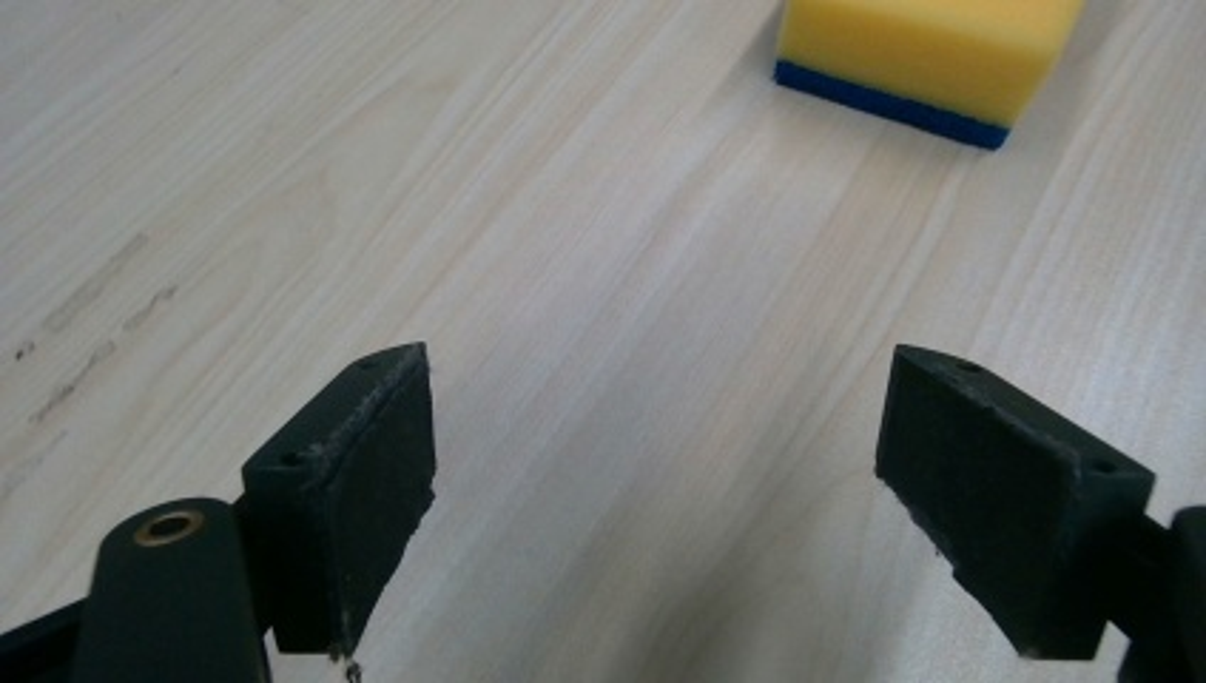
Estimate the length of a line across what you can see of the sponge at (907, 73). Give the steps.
Physical span ≈ 7.0 cm
Edges: (775, 73), (1045, 73)
Apparent span = 1045 - 775 = 270 px
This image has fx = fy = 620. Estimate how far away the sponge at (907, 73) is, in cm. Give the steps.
Depth = focal length * physical span / apparent span = 620 * 7.0 / 270 = 16.1 cm
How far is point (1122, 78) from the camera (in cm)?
18.1
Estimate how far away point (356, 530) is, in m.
0.071
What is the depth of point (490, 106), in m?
0.206
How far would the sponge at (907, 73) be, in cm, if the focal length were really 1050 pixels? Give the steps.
Depth = focal length * physical span / apparent span = 1050 * 7.0 / 270 = 27.2 cm
